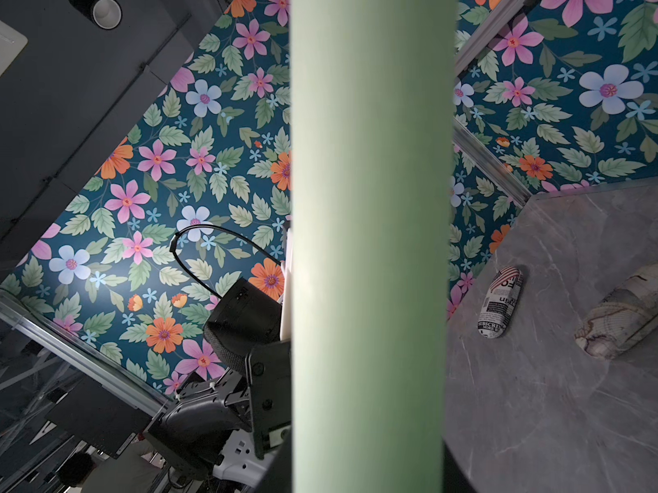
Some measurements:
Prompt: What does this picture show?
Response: A tilted view from a robot's camera shows a pale green, column-like object filling the middle of the frame, with floral wallpaper, robot parts and two paper-wrapped items on a grey surface around it.

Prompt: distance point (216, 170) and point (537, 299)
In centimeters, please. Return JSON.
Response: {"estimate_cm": 80.3}

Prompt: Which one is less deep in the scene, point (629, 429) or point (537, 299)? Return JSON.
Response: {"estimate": "point (629, 429)"}

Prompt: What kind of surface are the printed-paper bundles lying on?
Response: They are lying on a grey surface with a marble-like pattern.

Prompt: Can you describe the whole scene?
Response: A smooth, pale green object stretches from the top to the bottom of the view, blocking the middle. Behind it are dark blue panels covered in pink, orange and pale blue flowers with green leaves, and black robotic parts with a looping cable are at the lower left. On the right, two bundles that look wrapped in printed paper lie on a grey marbled surface.

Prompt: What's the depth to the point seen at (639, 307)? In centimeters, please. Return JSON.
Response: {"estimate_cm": 33.2}

